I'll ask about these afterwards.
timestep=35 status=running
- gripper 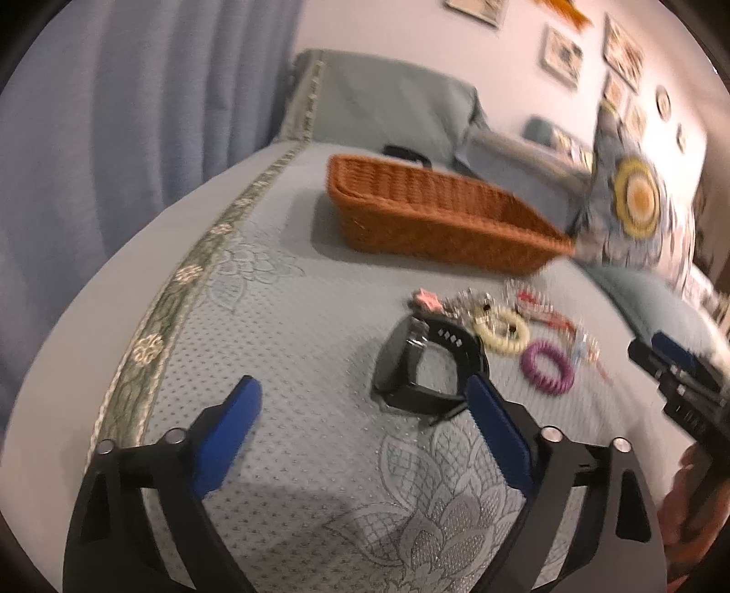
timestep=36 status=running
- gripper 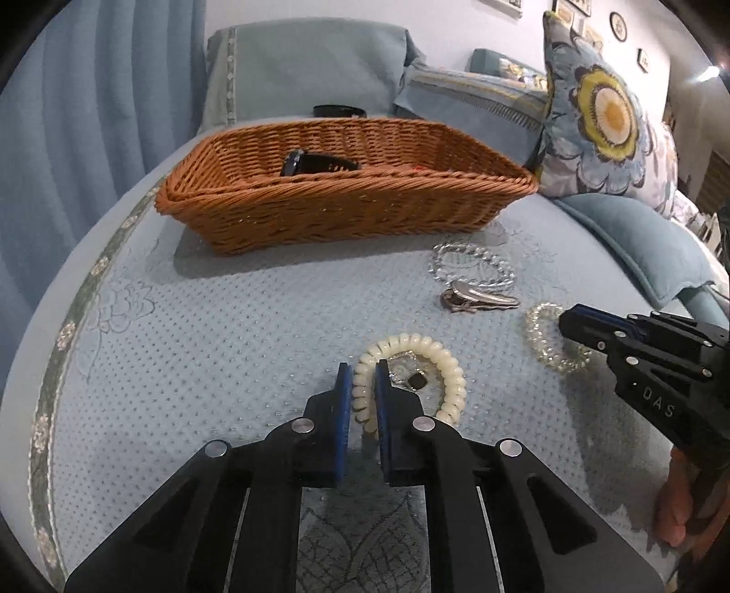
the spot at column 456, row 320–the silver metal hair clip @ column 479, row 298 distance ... 0.9 inches
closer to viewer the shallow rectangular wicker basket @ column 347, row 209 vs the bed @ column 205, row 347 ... The bed
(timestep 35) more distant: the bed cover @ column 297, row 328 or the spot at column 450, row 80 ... The spot at column 450, row 80
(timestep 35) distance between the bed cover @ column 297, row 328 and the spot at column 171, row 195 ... 21.3 inches
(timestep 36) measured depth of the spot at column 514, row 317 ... 6.5 inches
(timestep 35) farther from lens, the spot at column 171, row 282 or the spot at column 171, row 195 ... The spot at column 171, row 195
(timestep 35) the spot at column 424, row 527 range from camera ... 3.7 inches
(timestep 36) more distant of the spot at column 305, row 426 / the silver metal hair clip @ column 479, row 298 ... The silver metal hair clip @ column 479, row 298
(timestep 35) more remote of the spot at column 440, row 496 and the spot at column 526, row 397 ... The spot at column 526, row 397
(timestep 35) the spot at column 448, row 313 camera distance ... 7.3 inches
